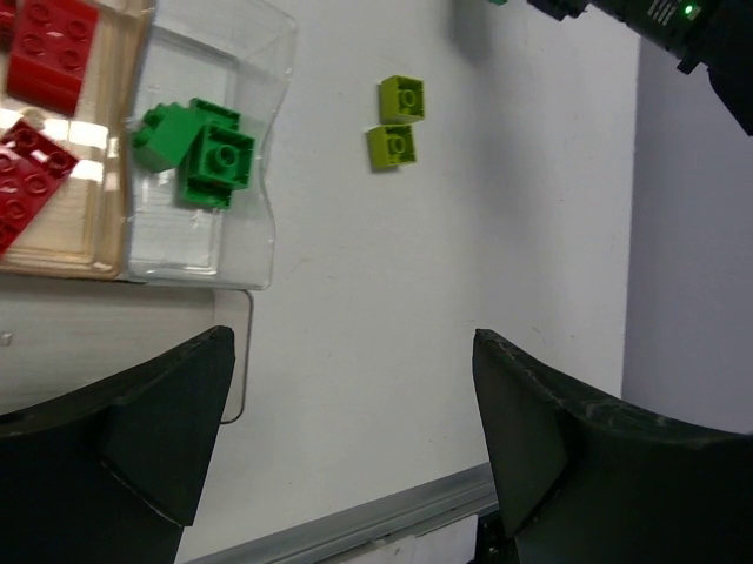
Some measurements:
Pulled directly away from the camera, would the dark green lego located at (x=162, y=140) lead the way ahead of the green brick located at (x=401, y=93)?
no
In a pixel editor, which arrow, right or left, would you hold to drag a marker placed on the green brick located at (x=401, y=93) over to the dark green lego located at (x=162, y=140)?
left
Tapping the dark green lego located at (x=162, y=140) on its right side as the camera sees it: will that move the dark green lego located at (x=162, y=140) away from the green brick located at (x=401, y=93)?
yes
